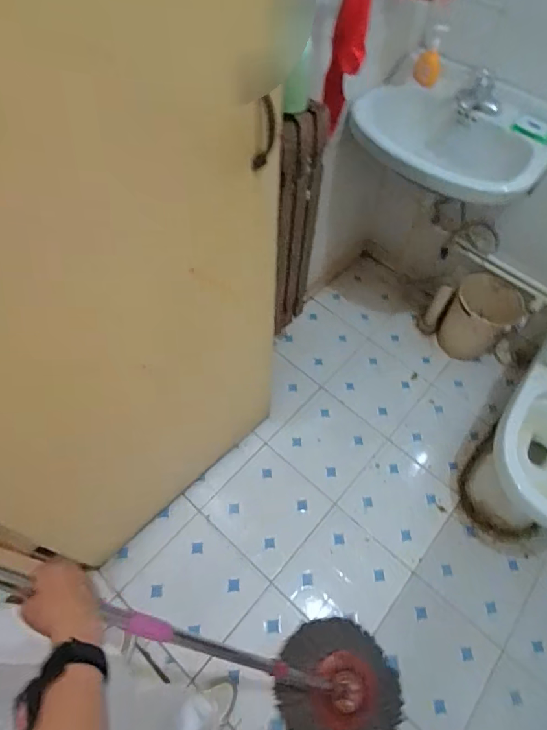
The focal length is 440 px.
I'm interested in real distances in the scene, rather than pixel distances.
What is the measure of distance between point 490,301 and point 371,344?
451mm

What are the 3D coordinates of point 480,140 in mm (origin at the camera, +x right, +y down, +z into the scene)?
(563, -607, 1160)

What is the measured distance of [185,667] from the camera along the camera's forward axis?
1153 millimetres

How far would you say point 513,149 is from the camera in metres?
1.118

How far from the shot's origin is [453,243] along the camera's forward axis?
1522 millimetres

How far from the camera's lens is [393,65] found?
4.077ft

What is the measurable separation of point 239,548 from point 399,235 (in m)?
1.209

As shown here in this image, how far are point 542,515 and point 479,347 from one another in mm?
680

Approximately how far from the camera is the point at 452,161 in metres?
1.226

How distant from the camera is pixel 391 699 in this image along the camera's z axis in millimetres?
1123

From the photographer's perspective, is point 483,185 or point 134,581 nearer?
point 483,185

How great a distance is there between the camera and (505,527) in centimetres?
133.0

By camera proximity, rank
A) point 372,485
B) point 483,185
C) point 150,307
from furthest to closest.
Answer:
point 372,485 > point 483,185 > point 150,307

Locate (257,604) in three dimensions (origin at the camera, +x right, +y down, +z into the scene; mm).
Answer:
(-41, 676, 1252)

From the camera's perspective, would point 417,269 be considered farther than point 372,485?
Yes

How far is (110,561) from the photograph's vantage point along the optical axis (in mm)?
1264

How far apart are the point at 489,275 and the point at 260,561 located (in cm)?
121.1

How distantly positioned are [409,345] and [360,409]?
0.362 meters

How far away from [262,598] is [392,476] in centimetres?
55.0

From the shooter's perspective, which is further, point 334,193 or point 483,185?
point 334,193

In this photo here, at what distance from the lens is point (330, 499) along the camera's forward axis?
1407 mm

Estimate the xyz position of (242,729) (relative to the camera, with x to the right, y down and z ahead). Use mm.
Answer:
(-74, 894, 1092)

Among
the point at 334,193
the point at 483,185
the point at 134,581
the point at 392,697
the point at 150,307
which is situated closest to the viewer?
the point at 150,307
